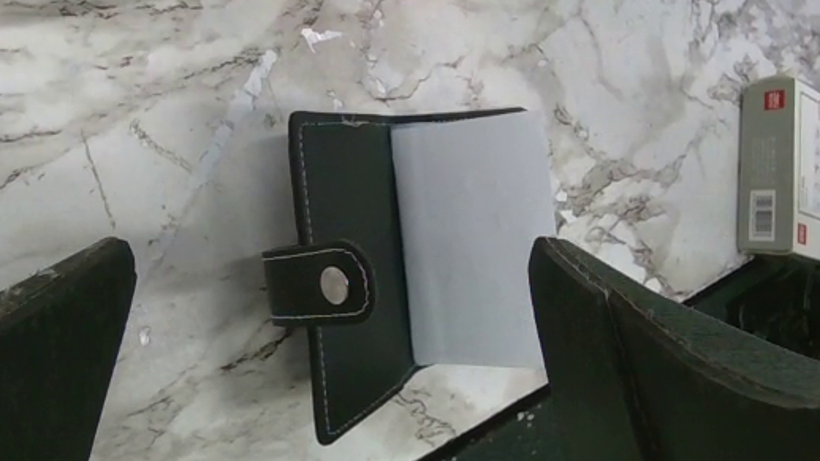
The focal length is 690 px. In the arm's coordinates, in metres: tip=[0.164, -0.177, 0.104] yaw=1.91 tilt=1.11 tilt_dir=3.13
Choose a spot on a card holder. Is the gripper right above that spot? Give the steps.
Card holder: pixel (342, 182)
Spot straight below the gripper: (178, 253)
Offset right in the picture ≈ 0.045 m
Offset up in the picture ≈ 0.023 m
Picture right, in the arm's axes = (cos(yaw), sin(yaw)) = (cos(1.91), sin(1.91)) = (-0.333, 0.943)
Picture up, in the arm's axes = (-sin(yaw), cos(yaw)) = (-0.943, -0.333)
Move = offset right · picture right + offset up · picture up = 0.045 · (-0.333, 0.943) + 0.023 · (-0.943, -0.333) = (-0.037, 0.035) m
Target = tip + move = (0.164, -0.177) + (-0.037, 0.035) = (0.127, -0.142) m
Distance to move = √((-0.037)² + 0.035²) = 0.051 m
Lined up (within 0.02 m)? 0.051 ≥ 0.02, so no
